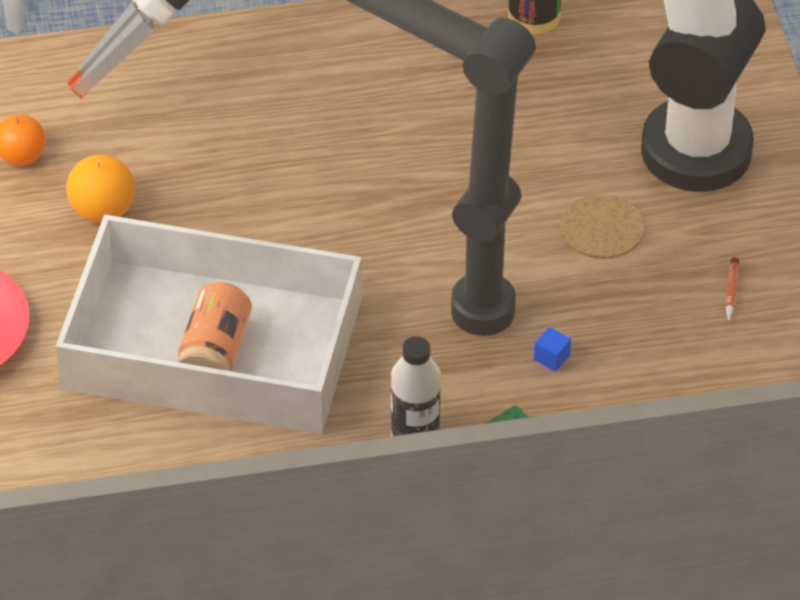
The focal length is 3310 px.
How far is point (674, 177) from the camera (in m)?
3.88
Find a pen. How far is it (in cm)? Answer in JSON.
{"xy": [732, 286], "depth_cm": 378.8}
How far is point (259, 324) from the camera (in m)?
3.76
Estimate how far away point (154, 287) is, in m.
3.79
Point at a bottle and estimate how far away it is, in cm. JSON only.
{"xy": [415, 390], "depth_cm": 355.5}
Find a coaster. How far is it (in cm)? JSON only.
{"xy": [601, 226], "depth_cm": 385.7}
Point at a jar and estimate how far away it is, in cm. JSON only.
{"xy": [215, 327], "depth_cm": 367.3}
